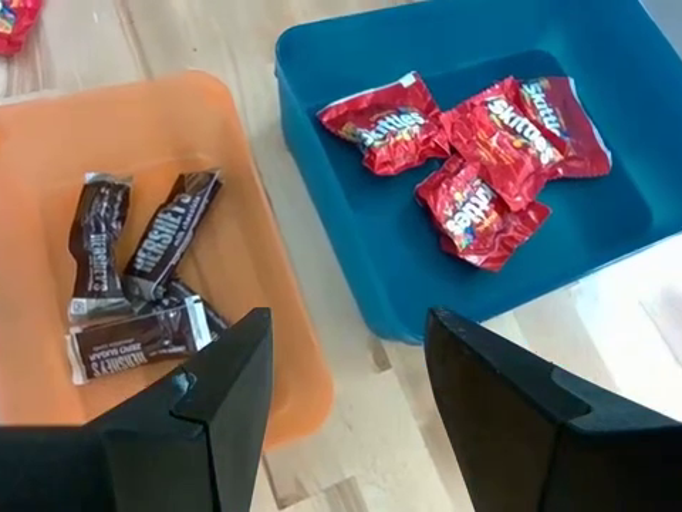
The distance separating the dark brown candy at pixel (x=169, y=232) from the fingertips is 17.8 cm.
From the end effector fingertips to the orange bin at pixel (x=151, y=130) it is 20.5 cm.
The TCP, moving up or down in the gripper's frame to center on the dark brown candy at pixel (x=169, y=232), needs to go 2.4 cm down.
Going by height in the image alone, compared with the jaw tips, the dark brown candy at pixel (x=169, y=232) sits higher.
